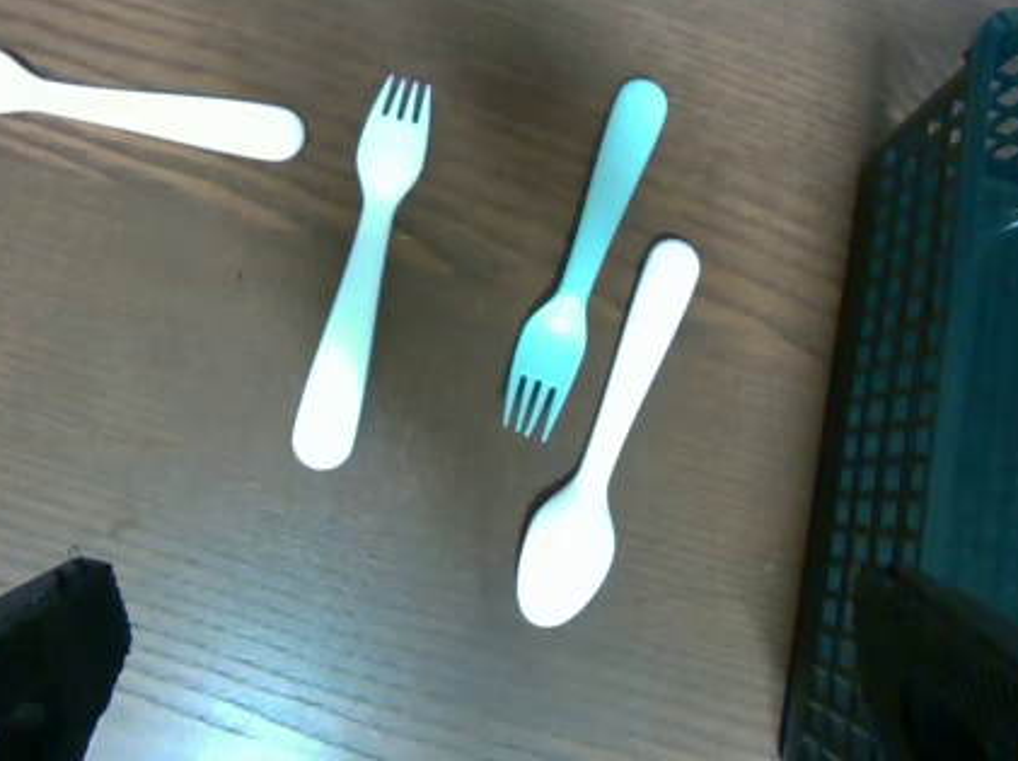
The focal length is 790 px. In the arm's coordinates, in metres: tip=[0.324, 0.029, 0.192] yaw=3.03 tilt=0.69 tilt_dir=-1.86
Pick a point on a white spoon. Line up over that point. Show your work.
White spoon: at (567, 544)
Going straight down, the gripper lands at: (396, 534)
Gap right in the picture ≈ 0.063 m
Gap up in the picture ≈ -0.003 m
Picture right, in the arm's axes = (cos(yaw), sin(yaw)) = (cos(3.03), sin(3.03)) = (-0.994, 0.111)
Picture up, in the arm's axes = (-sin(yaw), cos(yaw)) = (-0.111, -0.994)
Move = gap right × picture right + gap up × picture up = 0.063 × (-0.994, 0.111) + (-0.003) × (-0.111, -0.994) = (-0.062, 0.010) m
Target = tip + move = (0.324, 0.029) + (-0.062, 0.010) = (0.262, 0.039) m
Distance to move = √((-0.062)² + 0.010²) = 0.063 m
Lined up before the move (within 0.02 m)? 0.063 ≥ 0.02, so no
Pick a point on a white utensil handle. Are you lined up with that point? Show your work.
White utensil handle: at (671, 276)
Going straight down, the gripper lands at: (396, 534)
Gap right in the picture ≈ 0.107 m
Gap up in the picture ≈ 0.103 m
Picture right, in the arm's axes = (cos(yaw), sin(yaw)) = (cos(3.03), sin(3.03)) = (-0.994, 0.111)
Picture up, in the arm's axes = (-sin(yaw), cos(yaw)) = (-0.111, -0.994)
Move = gap right × picture right + gap up × picture up = 0.107 × (-0.994, 0.111) + 0.103 × (-0.111, -0.994) = (-0.118, -0.091) m
Target = tip + move = (0.324, 0.029) + (-0.118, -0.091) = (0.206, -0.062) m
Distance to move = √((-0.118)² + (-0.091)²) = 0.149 m
Lined up (within 0.02 m)? 0.149 ≥ 0.02, so no
